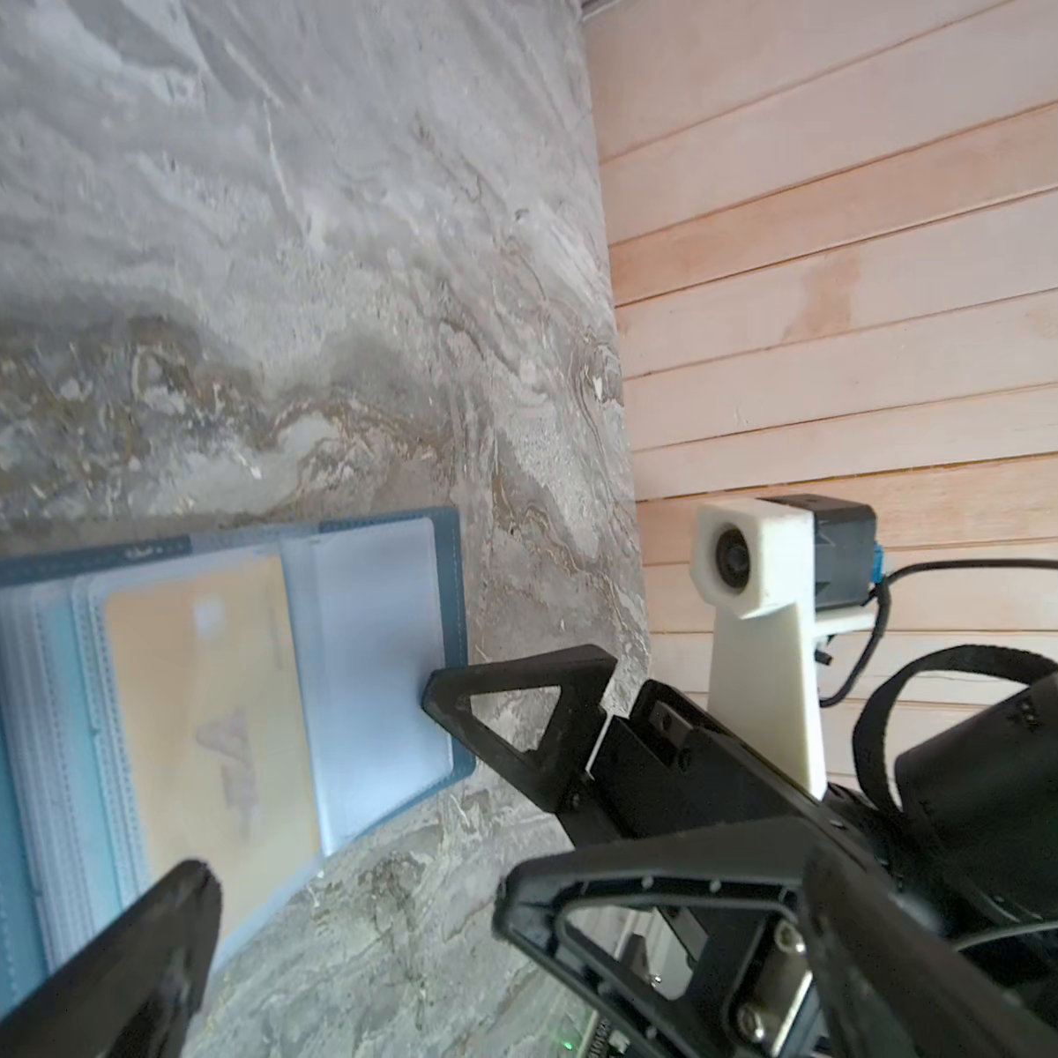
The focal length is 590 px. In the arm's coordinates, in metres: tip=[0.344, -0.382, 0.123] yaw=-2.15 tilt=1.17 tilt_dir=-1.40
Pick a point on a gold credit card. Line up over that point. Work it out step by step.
Gold credit card: pixel (215, 715)
Spot straight below the gripper: (158, 826)
Gap right in the image ~ 0.013 m
Gap up in the image ~ 0.023 m
Image right, in the arm's axes = (cos(yaw), sin(yaw)) = (cos(-2.15), sin(-2.15)) = (-0.547, -0.837)
Image up, in the arm's axes = (-sin(yaw), cos(yaw)) = (0.837, -0.547)
Move = gap right * image right + gap up * image up = 0.013 * (-0.547, -0.837) + 0.023 * (0.837, -0.547) = (0.012, -0.023) m
Target = tip + move = (0.344, -0.382) + (0.012, -0.023) = (0.356, -0.405) m
Distance to move = sqrt(0.012**2 + (-0.023)**2) = 0.026 m
Lined up to begin with (within 0.02 m)? 0.026 >= 0.02, so no
